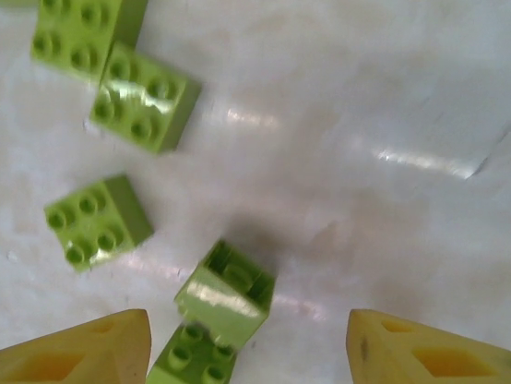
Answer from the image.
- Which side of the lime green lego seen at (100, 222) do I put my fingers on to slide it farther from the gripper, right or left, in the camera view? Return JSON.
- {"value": "right"}
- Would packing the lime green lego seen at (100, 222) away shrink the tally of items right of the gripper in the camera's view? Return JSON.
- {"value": "no"}
